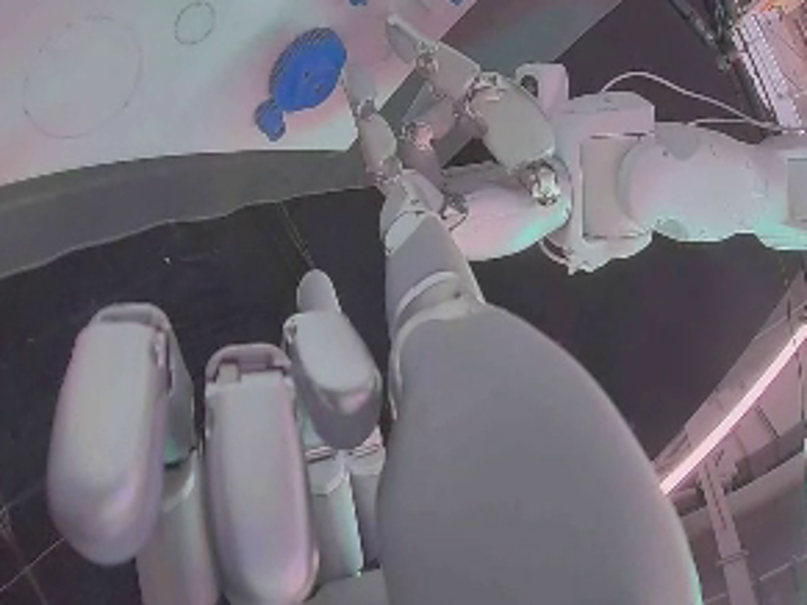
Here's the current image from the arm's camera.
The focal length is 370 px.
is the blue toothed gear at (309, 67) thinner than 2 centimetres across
No.

